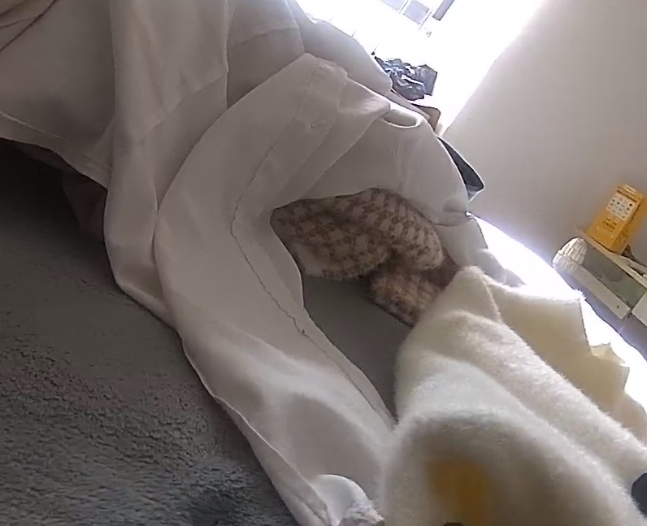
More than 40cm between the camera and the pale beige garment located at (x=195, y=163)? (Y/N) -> N
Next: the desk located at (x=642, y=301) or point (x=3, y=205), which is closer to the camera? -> point (x=3, y=205)
